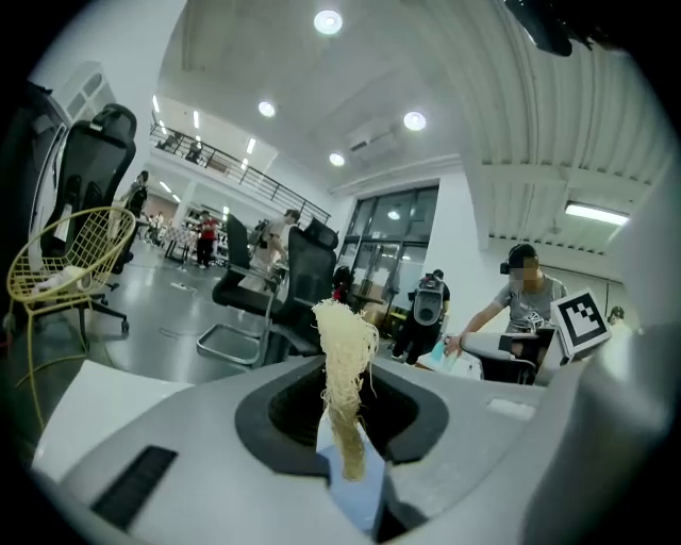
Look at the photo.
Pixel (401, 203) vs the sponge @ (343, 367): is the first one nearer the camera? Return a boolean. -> false
